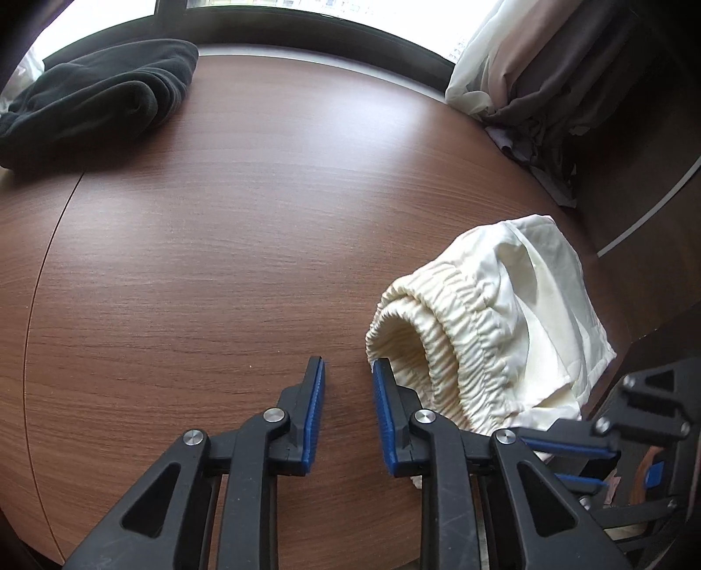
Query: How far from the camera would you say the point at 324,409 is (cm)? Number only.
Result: 13.1
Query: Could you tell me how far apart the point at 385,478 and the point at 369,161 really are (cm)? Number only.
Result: 25.8
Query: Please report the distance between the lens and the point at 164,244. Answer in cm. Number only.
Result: 13.5
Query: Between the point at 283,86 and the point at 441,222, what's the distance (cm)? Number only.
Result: 27.3
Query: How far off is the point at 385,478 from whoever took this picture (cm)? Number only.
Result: 12.5
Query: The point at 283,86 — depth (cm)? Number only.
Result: 27.2
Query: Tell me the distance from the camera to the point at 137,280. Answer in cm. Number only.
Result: 12.0
